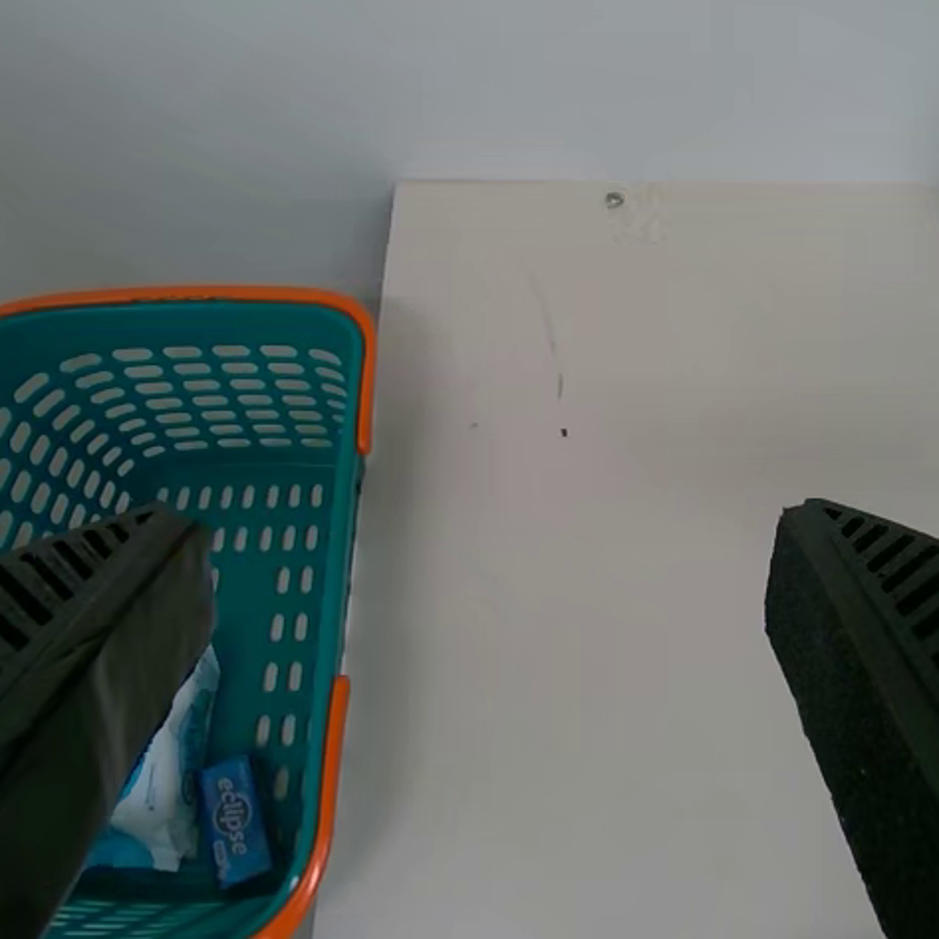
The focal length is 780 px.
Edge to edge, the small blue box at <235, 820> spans 3.8 centimeters.
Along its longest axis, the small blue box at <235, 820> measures 7.6 centimeters.
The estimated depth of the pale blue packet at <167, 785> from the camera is 48.9 centimeters.
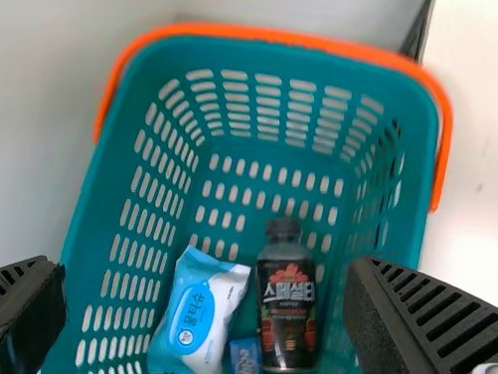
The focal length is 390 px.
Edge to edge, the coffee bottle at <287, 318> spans 6.2 centimeters.
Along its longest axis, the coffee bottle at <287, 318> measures 16.3 centimeters.
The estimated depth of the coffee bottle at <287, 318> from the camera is 40.2 centimeters.
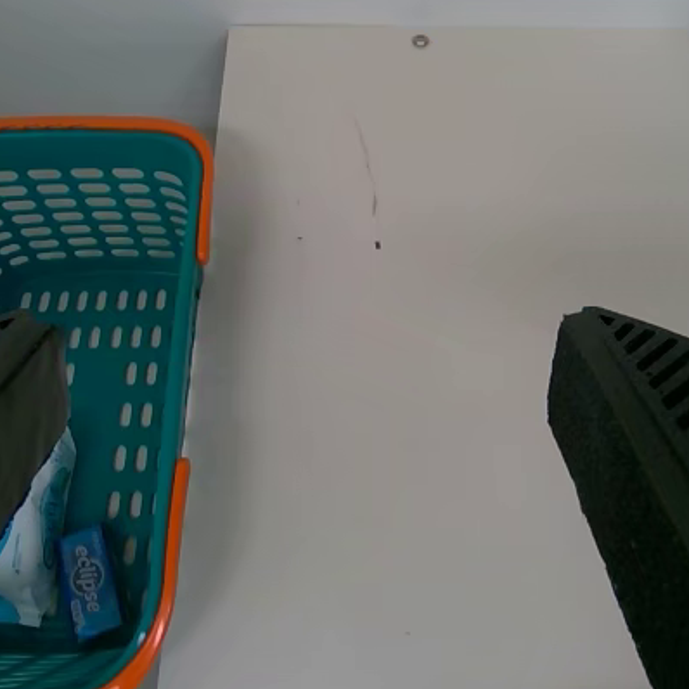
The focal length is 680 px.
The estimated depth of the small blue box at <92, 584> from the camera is 50.2 centimeters.
